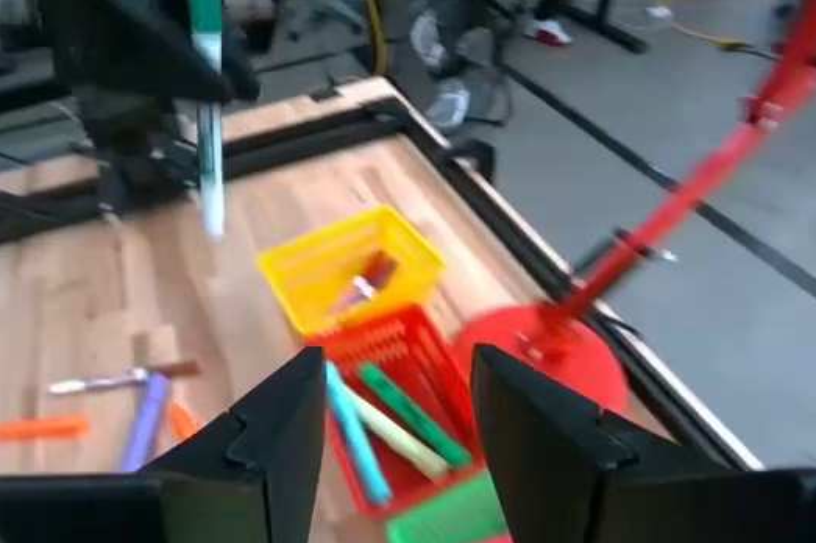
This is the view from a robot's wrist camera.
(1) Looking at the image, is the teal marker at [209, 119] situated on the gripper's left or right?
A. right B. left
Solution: B
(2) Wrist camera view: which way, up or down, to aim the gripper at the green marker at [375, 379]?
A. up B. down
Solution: B
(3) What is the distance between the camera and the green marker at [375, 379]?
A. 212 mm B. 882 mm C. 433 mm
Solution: C
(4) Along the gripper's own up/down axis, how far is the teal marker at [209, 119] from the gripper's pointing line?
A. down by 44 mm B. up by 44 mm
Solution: B
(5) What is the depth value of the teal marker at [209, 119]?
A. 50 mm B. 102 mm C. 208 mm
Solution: C
